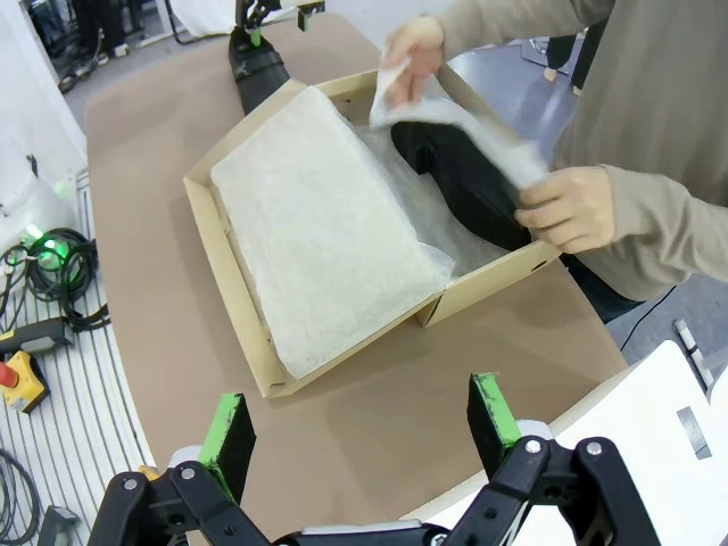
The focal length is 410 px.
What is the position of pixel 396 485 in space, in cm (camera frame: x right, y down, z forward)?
(3.5, 22.3, 41.5)

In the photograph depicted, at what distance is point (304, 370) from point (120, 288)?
28.9cm

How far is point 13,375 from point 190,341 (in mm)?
384

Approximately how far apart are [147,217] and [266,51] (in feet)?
1.090

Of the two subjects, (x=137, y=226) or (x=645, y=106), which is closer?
(x=645, y=106)

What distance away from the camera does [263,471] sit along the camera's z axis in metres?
0.416

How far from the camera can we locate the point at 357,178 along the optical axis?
0.448 metres

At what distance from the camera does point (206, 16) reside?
6.845 ft

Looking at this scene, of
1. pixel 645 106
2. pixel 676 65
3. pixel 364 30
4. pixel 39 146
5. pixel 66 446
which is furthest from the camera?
pixel 364 30

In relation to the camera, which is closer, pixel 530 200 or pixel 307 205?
pixel 530 200

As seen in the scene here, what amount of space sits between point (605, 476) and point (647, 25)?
541 millimetres

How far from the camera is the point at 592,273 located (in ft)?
2.206

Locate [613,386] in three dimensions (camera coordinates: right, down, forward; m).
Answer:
(0.249, 0.104, 0.352)

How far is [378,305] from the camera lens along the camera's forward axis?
0.416 meters

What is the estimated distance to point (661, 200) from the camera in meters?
0.341

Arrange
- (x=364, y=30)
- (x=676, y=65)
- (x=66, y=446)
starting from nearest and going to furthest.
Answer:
(x=676, y=65) → (x=66, y=446) → (x=364, y=30)

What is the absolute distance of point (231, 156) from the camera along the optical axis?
543 millimetres

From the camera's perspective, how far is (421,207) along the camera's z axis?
0.571 m

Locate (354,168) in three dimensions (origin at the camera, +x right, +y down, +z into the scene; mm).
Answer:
(-12, -127, 452)

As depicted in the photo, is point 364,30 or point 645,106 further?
point 364,30

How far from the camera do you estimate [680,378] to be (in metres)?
0.338

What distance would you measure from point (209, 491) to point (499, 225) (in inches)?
18.47

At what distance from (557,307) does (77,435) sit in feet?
2.511
